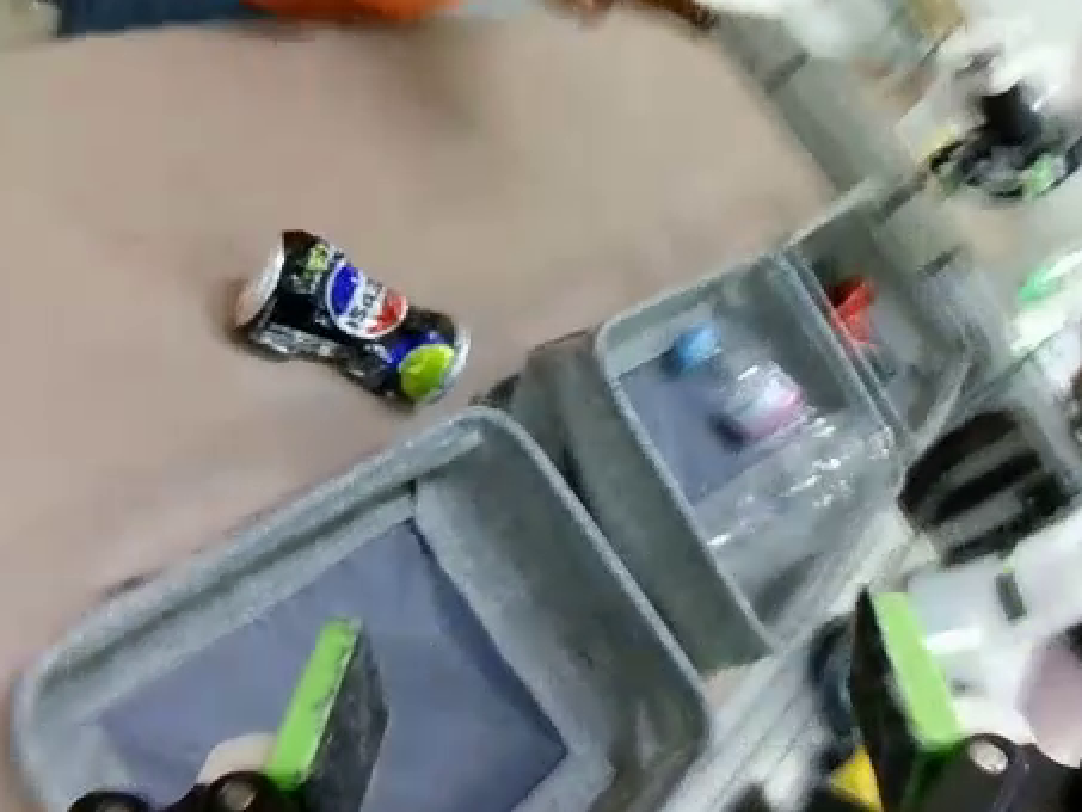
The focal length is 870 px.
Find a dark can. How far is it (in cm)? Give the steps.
Location: (349, 318)
Edges: (257, 275), (443, 392)
Span in pixels = √((443 - 257)² + (392 - 275)²) = 220 px
Real span ≈ 12.5 cm
Depth = focal length · real span / span in pixels = 870 · 12.5 / 220 = 49.4 cm
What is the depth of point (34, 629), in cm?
35.3
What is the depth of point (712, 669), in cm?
47.6
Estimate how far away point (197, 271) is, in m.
0.487
